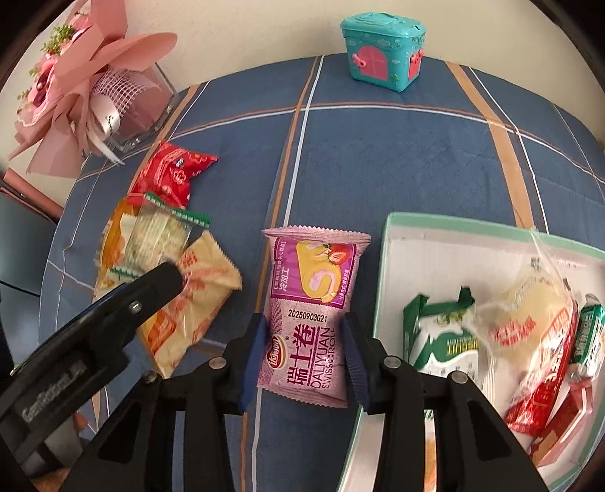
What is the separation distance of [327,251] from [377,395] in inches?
3.11

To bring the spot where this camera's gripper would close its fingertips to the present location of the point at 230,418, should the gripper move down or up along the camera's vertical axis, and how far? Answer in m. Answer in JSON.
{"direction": "down", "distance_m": 0.081}

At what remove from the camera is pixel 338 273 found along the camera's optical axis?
12.4 cm

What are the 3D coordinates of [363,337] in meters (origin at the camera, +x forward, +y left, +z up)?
(0.098, -0.028, -0.034)

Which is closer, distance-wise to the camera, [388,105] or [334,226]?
[334,226]

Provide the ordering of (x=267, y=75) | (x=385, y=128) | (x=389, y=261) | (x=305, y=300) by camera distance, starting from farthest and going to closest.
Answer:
(x=267, y=75), (x=385, y=128), (x=389, y=261), (x=305, y=300)

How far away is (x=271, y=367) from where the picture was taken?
118mm

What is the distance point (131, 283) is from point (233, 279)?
6.7cm

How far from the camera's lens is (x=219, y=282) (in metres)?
0.14

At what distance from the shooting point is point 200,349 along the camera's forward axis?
0.16 meters

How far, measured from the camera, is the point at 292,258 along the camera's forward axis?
0.412 ft

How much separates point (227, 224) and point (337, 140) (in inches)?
4.74

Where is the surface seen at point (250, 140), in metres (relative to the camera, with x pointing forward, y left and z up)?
(0.208, 0.051, 0.121)

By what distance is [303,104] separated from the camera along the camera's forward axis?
0.21m

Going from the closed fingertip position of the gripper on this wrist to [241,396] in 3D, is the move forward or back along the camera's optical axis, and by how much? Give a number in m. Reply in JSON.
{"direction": "back", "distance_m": 0.063}

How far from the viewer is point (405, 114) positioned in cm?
17.7

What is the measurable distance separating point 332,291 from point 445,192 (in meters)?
0.12

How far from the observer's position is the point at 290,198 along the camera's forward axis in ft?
0.58

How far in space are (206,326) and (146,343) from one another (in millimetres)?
51

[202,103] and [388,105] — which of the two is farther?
[202,103]

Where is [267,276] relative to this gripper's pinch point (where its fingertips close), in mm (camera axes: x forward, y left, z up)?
(36, 25, 25)

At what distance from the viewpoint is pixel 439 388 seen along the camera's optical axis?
0.216ft

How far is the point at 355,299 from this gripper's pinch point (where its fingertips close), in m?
0.04

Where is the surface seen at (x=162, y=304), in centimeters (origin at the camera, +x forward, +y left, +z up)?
(10.2, 7.1, -2.3)

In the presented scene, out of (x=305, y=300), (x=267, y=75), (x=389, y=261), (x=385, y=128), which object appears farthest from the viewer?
(x=267, y=75)

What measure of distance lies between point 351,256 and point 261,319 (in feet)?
0.20

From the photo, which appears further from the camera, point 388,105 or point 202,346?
point 388,105
